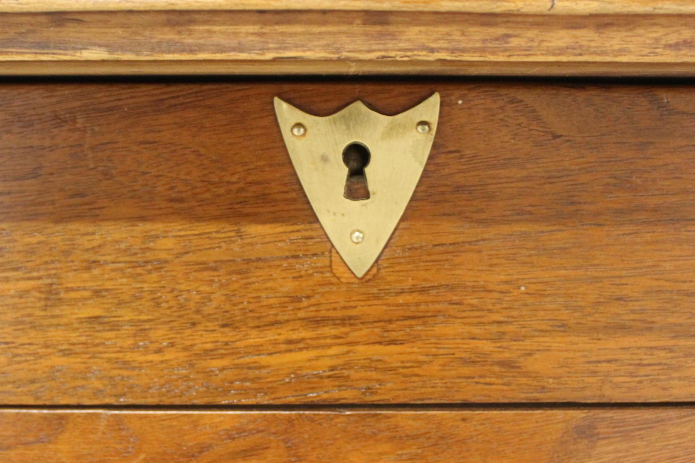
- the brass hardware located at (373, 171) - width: 43 mm
